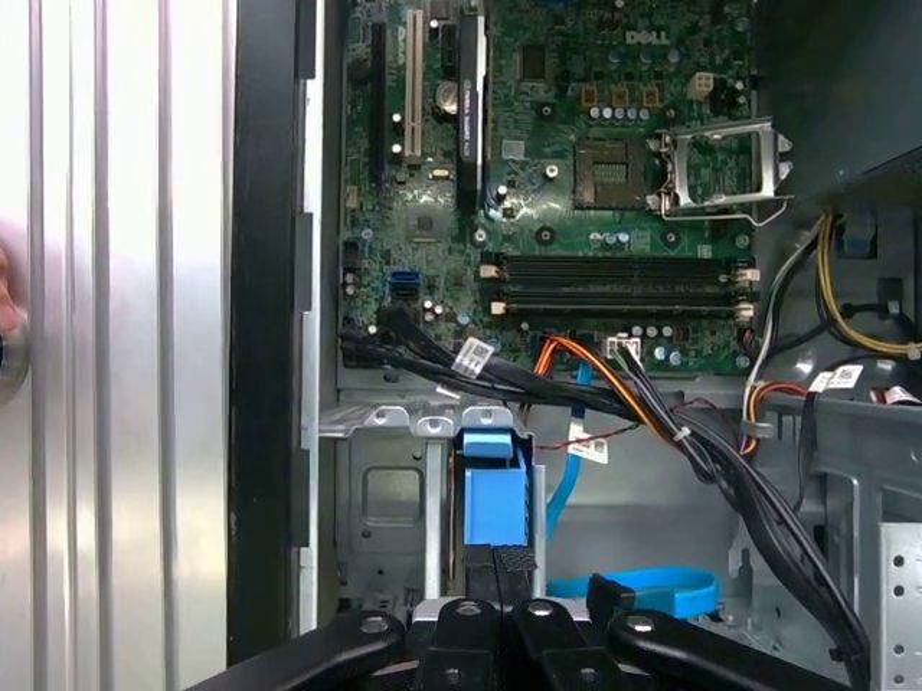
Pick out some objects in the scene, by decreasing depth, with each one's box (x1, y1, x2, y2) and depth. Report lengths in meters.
green motherboard: [340, 0, 755, 374], 0.338 m
metal CPU socket bracket: [647, 117, 792, 227], 0.334 m
yellow cable: [818, 216, 922, 356], 0.321 m
orange cable: [740, 381, 808, 455], 0.310 m
black cable bundle: [341, 310, 870, 691], 0.241 m
blue plastic drive caddy: [462, 430, 529, 546], 0.195 m

